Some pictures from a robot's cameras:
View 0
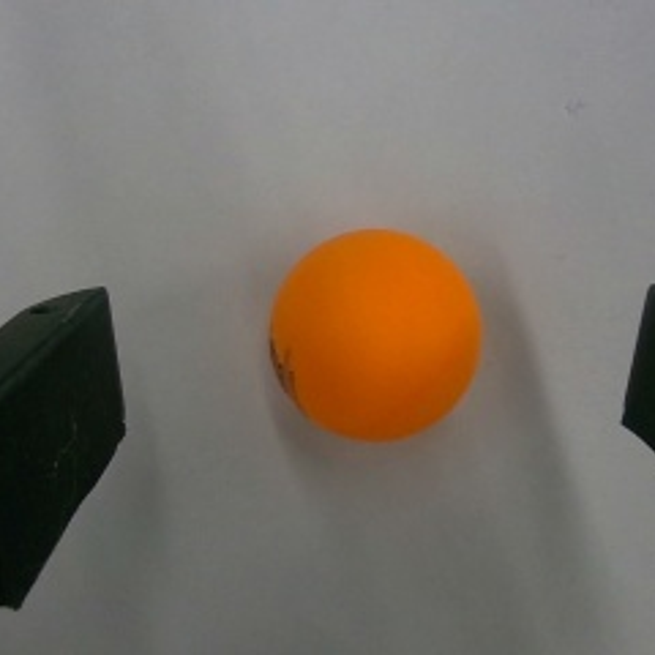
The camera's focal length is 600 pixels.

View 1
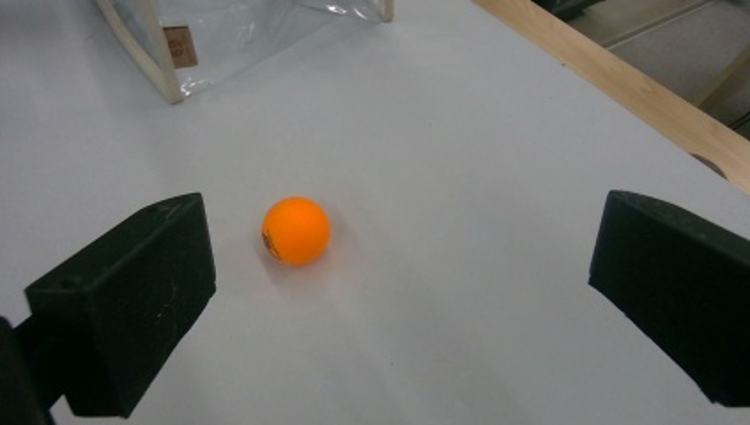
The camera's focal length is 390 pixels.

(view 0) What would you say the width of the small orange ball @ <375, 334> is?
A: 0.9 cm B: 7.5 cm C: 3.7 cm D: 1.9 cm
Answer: C: 3.7 cm
